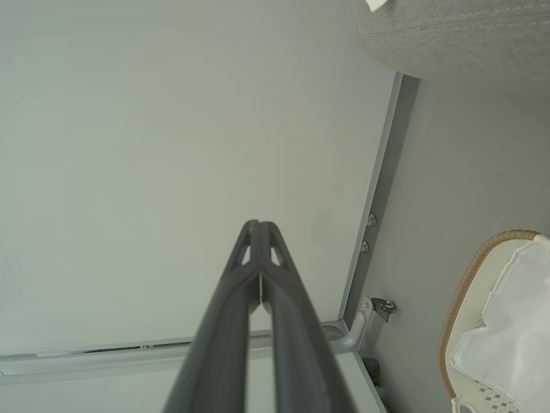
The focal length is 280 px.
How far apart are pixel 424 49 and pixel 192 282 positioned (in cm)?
78.7

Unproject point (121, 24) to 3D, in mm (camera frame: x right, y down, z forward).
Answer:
(-294, -350, 504)

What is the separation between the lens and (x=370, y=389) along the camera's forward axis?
2.621ft

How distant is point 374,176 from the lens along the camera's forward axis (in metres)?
0.76

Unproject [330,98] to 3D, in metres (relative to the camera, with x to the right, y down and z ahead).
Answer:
(0.124, -0.242, 0.640)

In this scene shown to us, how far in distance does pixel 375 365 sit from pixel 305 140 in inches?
29.21

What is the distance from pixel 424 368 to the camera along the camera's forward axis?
70.7 cm

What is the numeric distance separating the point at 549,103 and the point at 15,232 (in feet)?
3.65

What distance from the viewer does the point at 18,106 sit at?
530 millimetres

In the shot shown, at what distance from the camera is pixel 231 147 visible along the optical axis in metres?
0.66

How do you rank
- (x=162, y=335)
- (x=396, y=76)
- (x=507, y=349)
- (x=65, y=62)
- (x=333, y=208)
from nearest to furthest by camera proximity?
(x=507, y=349), (x=65, y=62), (x=396, y=76), (x=333, y=208), (x=162, y=335)

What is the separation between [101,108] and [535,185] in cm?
80.0

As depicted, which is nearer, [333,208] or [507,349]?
[507,349]

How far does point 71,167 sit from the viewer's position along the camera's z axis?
0.61 metres

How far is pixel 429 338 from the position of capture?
0.69 m

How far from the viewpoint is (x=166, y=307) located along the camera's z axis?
861 mm

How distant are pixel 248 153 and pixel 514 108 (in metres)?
0.49

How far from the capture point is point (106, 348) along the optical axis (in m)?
0.91

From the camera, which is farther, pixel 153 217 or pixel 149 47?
pixel 153 217

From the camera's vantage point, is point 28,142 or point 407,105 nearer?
point 28,142

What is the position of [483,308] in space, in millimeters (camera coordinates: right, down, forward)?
(295, 144, 414)

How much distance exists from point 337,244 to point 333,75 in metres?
0.46

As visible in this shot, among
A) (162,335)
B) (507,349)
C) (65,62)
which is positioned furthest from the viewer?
(162,335)
